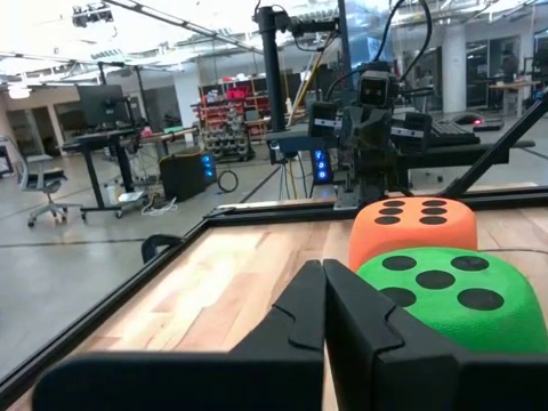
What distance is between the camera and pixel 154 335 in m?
0.45

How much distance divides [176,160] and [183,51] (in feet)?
6.46

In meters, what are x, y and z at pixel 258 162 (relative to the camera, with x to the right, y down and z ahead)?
(-0.250, -0.712, 6.200)

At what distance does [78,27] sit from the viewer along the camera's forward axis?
5.49m

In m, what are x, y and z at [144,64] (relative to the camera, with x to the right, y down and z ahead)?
(-1.949, -2.126, 5.657)

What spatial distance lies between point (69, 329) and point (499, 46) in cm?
586.9

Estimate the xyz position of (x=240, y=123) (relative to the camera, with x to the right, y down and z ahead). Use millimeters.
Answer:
(-528, -1293, 5908)

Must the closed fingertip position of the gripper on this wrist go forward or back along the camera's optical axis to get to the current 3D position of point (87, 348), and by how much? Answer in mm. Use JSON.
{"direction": "forward", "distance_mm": 333}

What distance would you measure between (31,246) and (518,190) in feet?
15.54

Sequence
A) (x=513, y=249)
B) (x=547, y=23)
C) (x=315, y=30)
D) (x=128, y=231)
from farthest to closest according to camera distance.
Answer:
(x=547, y=23)
(x=128, y=231)
(x=315, y=30)
(x=513, y=249)

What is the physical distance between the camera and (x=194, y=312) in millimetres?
488

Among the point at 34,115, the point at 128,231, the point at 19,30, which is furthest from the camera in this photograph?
the point at 34,115

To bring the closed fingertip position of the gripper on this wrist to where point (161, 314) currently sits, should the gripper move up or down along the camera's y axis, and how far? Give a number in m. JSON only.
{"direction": "down", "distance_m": 0.125}

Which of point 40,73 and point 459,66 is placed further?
point 40,73

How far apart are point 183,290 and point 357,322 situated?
52.0 centimetres

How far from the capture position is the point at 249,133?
6.08 m

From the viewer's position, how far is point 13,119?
19.684ft

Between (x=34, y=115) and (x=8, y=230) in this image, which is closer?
(x=8, y=230)

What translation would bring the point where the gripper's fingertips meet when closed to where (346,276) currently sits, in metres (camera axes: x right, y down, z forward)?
(0.003, -0.002, -0.018)

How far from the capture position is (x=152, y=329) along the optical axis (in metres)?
0.46

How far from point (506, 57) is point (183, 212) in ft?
15.42

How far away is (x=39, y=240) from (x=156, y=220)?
1372 millimetres

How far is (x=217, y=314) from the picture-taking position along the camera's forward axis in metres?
0.48

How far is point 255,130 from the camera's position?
6.17 m

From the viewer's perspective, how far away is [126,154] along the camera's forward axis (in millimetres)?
4926

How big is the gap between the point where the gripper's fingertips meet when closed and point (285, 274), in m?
0.46

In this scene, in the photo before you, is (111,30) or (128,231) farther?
(111,30)
